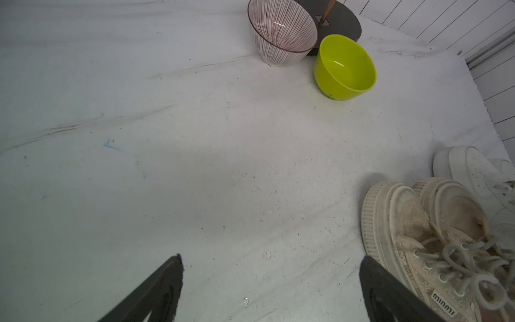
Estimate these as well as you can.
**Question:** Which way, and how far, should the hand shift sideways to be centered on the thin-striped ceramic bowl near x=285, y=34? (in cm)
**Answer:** 3.6 cm right to line up with the thin-striped ceramic bowl near x=285, y=34.

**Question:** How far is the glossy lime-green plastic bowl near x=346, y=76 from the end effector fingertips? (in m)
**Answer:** The gap is 0.362 m.

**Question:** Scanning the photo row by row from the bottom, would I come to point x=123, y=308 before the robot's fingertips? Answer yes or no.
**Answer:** Yes.

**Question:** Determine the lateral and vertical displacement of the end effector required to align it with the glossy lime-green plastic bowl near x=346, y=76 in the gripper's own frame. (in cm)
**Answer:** The in-plane displacement from the gripper axis to the glossy lime-green plastic bowl near x=346, y=76 amounts to 15.8 cm right and 6.7 cm up.

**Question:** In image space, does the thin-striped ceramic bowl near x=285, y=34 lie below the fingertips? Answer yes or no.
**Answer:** No.

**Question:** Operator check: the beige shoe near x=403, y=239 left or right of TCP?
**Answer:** Easy: right.

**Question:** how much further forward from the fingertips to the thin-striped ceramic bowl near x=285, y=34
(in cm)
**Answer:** 31.5 cm from the fingertips.

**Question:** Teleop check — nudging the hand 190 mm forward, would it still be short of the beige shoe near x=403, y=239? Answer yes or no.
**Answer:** No.

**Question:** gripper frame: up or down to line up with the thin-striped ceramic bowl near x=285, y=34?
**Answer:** For pointing at the thin-striped ceramic bowl near x=285, y=34, the required vertical shift in the gripper frame is up.

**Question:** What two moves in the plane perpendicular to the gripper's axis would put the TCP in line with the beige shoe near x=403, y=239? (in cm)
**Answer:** The alignment correction needed for the beige shoe near x=403, y=239 in the gripper's frame is 17.3 cm right and 9.6 cm down.

